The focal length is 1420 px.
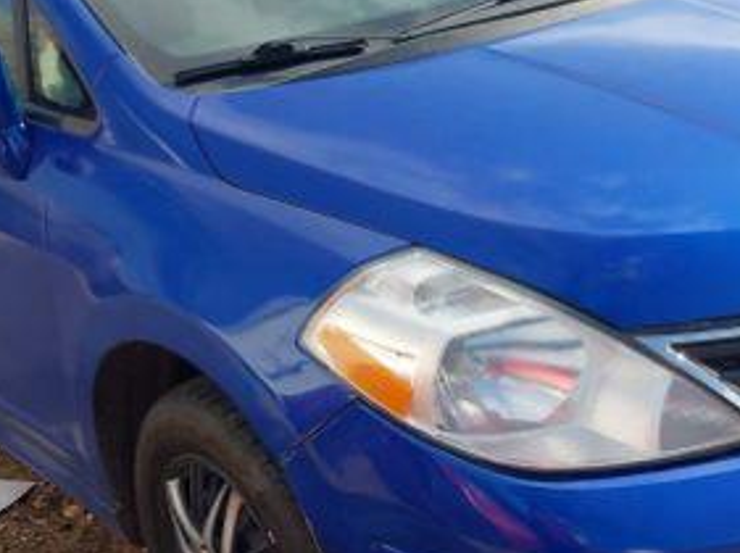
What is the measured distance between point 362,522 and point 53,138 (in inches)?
43.9

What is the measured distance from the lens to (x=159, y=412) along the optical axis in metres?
2.60

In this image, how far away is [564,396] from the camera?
6.67 feet

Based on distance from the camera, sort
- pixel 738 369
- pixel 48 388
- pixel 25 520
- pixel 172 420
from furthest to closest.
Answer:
1. pixel 25 520
2. pixel 48 388
3. pixel 172 420
4. pixel 738 369

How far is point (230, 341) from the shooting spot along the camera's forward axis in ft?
7.61

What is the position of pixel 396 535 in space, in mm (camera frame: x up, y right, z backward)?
(-383, 39, -2100)

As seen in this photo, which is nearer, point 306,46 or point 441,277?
point 441,277

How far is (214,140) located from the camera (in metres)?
2.49

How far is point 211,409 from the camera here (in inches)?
96.9

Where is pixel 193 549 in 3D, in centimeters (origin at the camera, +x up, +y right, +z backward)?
(-52, -34, -271)

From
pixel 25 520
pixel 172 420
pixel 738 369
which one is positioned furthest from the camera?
pixel 25 520

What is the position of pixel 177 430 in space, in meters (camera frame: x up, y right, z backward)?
(-0.28, -0.34, -2.54)

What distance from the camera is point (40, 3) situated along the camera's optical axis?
9.37 feet

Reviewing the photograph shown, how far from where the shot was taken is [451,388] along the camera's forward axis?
2.07 m

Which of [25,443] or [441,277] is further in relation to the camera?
[25,443]

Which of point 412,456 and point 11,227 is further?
point 11,227

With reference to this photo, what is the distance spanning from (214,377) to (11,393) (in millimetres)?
1054

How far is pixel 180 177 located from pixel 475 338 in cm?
70

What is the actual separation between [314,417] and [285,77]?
76 centimetres

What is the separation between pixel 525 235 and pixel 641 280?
188mm

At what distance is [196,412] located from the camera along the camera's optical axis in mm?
2485

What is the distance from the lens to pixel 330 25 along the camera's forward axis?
9.46ft

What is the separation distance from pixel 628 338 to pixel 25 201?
1.40 meters
